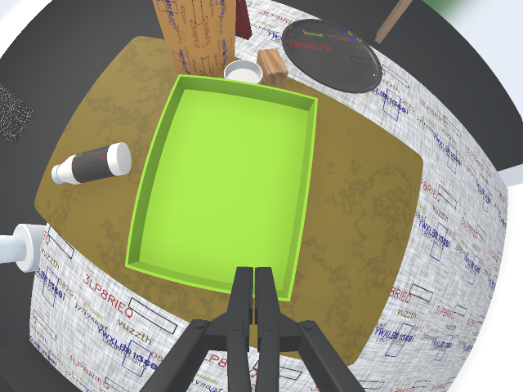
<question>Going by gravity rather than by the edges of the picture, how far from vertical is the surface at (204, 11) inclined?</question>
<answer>0 deg.</answer>
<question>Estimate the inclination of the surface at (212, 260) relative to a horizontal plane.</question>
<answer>0 deg.</answer>
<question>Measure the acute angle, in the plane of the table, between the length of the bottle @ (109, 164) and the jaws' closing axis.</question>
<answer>9 deg.</answer>
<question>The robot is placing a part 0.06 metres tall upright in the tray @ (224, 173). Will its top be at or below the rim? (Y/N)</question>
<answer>N.</answer>
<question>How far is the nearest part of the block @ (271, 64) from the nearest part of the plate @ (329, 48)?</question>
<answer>0.02 metres.</answer>
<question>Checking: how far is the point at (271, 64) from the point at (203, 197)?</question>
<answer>0.21 metres.</answer>
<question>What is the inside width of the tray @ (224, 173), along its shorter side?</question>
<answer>0.19 metres.</answer>
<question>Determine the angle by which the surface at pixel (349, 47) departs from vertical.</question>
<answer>89 deg.</answer>
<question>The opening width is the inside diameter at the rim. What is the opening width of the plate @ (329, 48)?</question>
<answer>0.20 metres.</answer>
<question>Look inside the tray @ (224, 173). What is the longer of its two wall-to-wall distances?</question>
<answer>0.26 metres.</answer>
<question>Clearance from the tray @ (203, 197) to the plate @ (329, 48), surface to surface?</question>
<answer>0.05 metres.</answer>
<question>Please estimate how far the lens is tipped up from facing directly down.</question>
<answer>11 deg.</answer>
